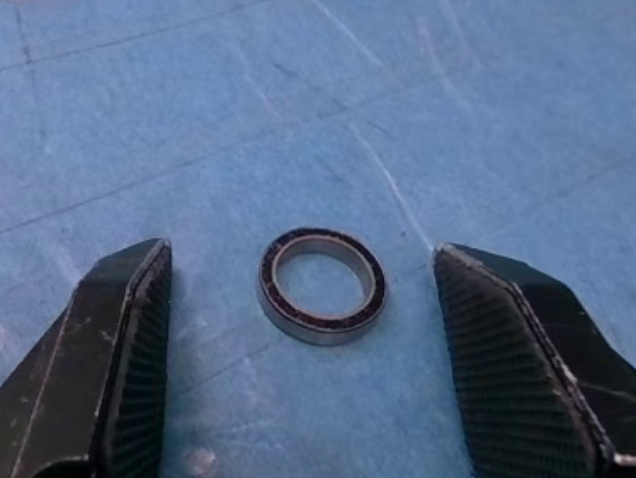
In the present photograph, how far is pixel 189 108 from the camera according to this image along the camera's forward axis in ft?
0.424

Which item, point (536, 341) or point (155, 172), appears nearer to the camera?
point (536, 341)

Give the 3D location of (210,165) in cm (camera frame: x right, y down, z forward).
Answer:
(-2.0, -1.3, 12.0)

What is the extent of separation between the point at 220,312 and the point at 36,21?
0.083 meters

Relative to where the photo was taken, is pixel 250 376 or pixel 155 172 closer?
pixel 250 376

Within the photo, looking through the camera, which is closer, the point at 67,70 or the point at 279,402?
the point at 279,402

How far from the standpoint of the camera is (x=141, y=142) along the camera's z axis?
120 mm

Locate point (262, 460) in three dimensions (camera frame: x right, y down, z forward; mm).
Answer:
(-7, 29, 89)

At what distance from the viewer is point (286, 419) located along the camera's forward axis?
0.093 metres

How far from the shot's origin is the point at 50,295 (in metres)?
0.096

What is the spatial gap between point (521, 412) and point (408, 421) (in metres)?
0.019

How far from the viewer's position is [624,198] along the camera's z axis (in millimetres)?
139

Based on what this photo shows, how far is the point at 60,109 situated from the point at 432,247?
0.239 ft

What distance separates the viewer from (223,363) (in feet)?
0.315

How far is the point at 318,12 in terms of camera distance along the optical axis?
0.529 feet

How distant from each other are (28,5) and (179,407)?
0.101 m

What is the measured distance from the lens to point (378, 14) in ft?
0.544

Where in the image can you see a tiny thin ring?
(322, 284)
